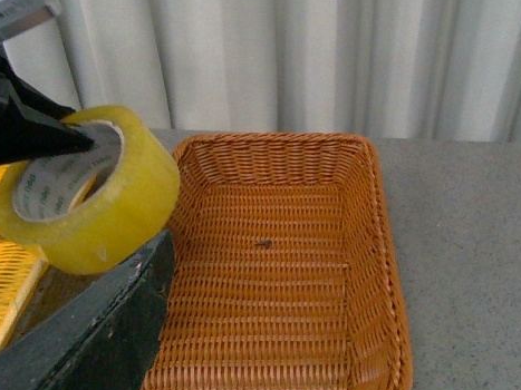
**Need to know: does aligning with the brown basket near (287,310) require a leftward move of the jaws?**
Yes.

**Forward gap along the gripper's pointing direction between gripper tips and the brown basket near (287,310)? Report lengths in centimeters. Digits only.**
19.5

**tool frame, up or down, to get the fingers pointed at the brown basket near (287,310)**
down

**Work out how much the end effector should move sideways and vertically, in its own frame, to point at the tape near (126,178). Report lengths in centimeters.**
left: 12.7, down: 9.3

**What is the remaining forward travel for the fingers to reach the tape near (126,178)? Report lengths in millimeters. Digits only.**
158

